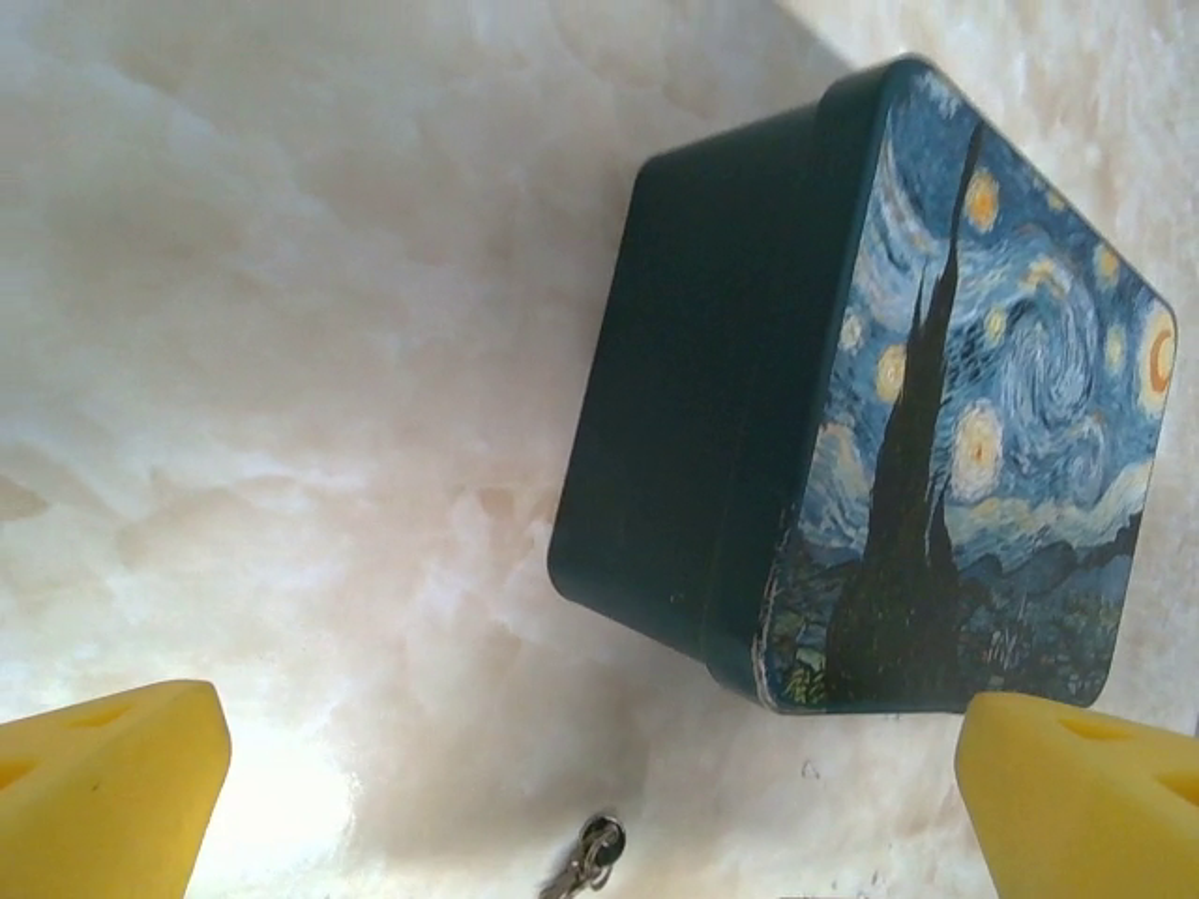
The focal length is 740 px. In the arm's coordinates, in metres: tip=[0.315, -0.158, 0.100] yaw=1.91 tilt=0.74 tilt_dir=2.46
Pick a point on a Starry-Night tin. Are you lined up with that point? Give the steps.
Starry-Night tin: at (881, 383)
Spot straight below the gripper: (351, 579)
Offset right in the picture ≈ 0.077 m
Offset up in the picture ≈ 0.044 m
Picture right, in the arm's axes = (cos(yaw), sin(yaw)) = (cos(1.91), sin(1.91)) = (-0.333, 0.943)
Picture up, in the arm's axes = (-sin(yaw), cos(yaw)) = (-0.943, -0.333)
Move = offset right * picture right + offset up * picture up = 0.077 * (-0.333, 0.943) + 0.044 * (-0.943, -0.333) = (-0.067, 0.058) m
New position = tip + move = (0.315, -0.158) + (-0.067, 0.058) = (0.248, -0.100) m
Length of the move = sqrt((-0.067)^2 + 0.058^2) = 0.089 m
Lined up (within 0.02 m)? 0.089 >= 0.02, so no
